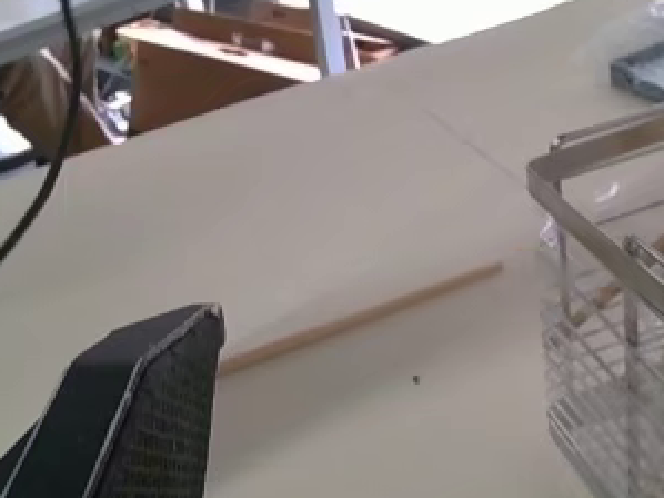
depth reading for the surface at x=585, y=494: 13.6 in.
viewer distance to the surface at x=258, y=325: 19.4 in.
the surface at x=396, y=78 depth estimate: 29.0 in.
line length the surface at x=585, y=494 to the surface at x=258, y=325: 8.3 in.
